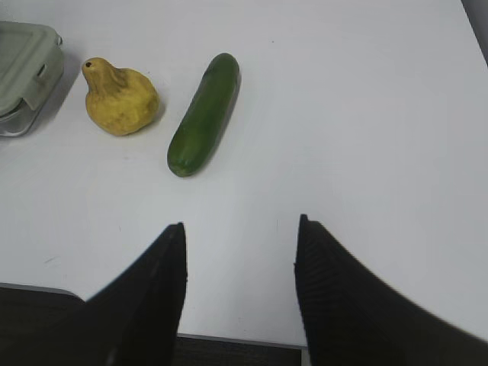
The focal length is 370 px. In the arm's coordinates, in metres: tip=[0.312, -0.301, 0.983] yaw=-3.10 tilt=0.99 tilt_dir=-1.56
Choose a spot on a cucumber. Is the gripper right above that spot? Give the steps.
Cucumber: at (195, 140)
Going straight down, the gripper lands at: (227, 345)
Offset right in the image ≈ -0.033 m
Offset up in the image ≈ 0.181 m
Image right, in the arm's axes = (cos(yaw), sin(yaw)) = (cos(-3.10), sin(-3.10)) = (-0.999, -0.042)
Image up, in the arm's axes = (-sin(yaw), cos(yaw)) = (0.042, -0.999)
Move = offset right * image right + offset up * image up = -0.033 * (-0.999, -0.042) + 0.181 * (0.042, -0.999) = (0.041, -0.179) m
Target = tip + move = (0.312, -0.301) + (0.041, -0.179) = (0.353, -0.480) m
Distance to move = sqrt(0.041^2 + (-0.179)^2) = 0.184 m
Lined up (within 0.02 m)? 0.184 >= 0.02, so no
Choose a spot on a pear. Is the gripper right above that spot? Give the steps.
Pear: at (123, 98)
Going straight down, the gripper lands at: (227, 345)
Offset right in the image ≈ -0.107 m
Offset up in the image ≈ 0.222 m
Image right, in the arm's axes = (cos(yaw), sin(yaw)) = (cos(-3.10), sin(-3.10)) = (-0.999, -0.042)
Image up, in the arm's axes = (-sin(yaw), cos(yaw)) = (0.042, -0.999)
Move = offset right * image right + offset up * image up = -0.107 * (-0.999, -0.042) + 0.222 * (0.042, -0.999) = (0.116, -0.217) m
Target = tip + move = (0.312, -0.301) + (0.116, -0.217) = (0.428, -0.518) m
Distance to move = sqrt(0.116^2 + (-0.217)^2) = 0.246 m
Lined up (within 0.02 m)? 0.246 >= 0.02, so no
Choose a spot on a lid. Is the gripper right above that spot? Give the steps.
Lid: at (31, 52)
Going straight down, the gripper lands at: (227, 345)
Offset right in the image ≈ -0.211 m
Offset up in the image ≈ 0.284 m
Image right, in the arm's axes = (cos(yaw), sin(yaw)) = (cos(-3.10), sin(-3.10)) = (-0.999, -0.042)
Image up, in the arm's axes = (-sin(yaw), cos(yaw)) = (0.042, -0.999)
Move = offset right * image right + offset up * image up = -0.211 * (-0.999, -0.042) + 0.284 * (0.042, -0.999) = (0.223, -0.275) m
Target = tip + move = (0.312, -0.301) + (0.223, -0.275) = (0.535, -0.576) m
Distance to move = sqrt(0.223^2 + (-0.275)^2) = 0.354 m
Lined up (within 0.02 m)? 0.354 >= 0.02, so no
